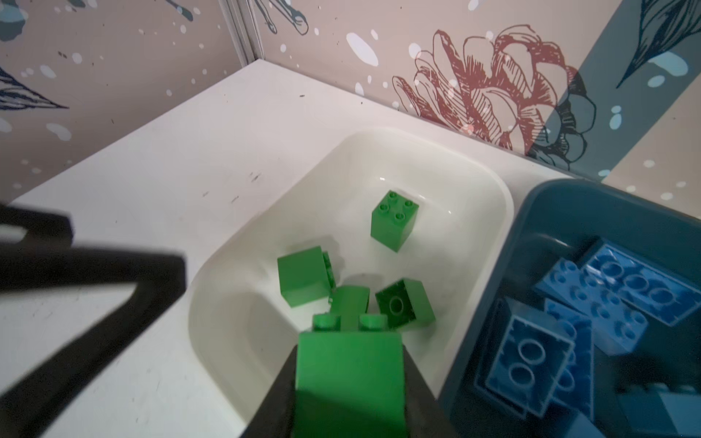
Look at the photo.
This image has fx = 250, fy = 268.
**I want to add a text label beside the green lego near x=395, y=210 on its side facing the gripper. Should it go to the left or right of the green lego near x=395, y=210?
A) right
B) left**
B) left

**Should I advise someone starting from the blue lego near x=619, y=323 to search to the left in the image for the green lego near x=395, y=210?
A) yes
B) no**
A) yes

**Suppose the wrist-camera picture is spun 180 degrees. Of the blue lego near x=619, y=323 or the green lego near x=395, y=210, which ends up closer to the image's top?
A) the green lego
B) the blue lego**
B) the blue lego

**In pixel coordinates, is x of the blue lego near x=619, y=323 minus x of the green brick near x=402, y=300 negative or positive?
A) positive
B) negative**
A) positive

